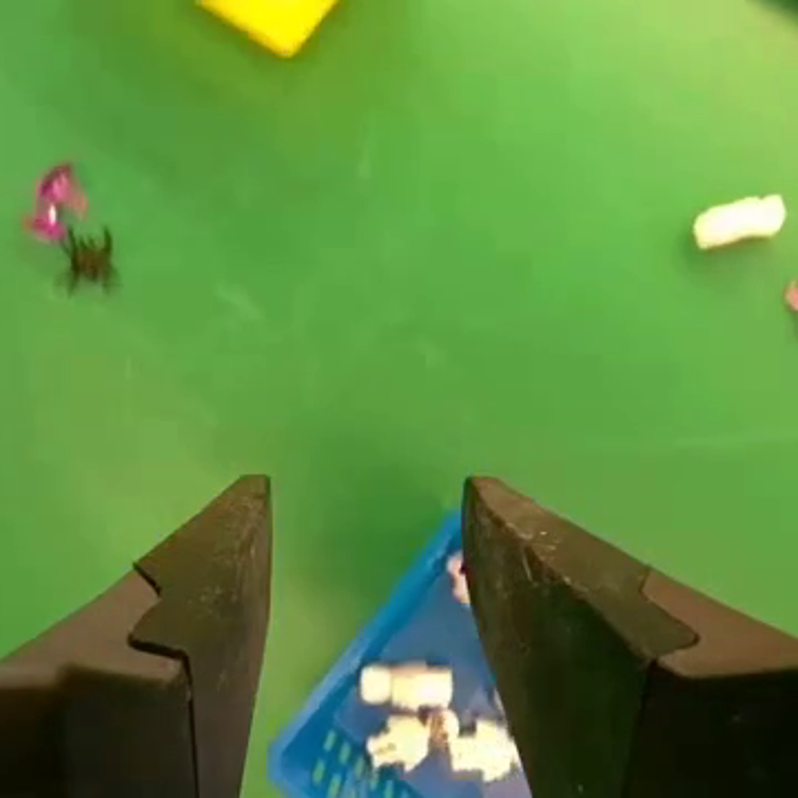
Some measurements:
If sunlight bounced off a mirror at the small white trinket seen at 745,220 and landed on the black spider seen at 89,253, which way in the frame would the reflected light travel, left or right?
A: left B: right
Answer: A
From which side of the photo should a sideways-moving cover start so that the black spider seen at 89,253 stays visible longer than the small white trinket seen at 745,220, right or left?
A: right B: left
Answer: A
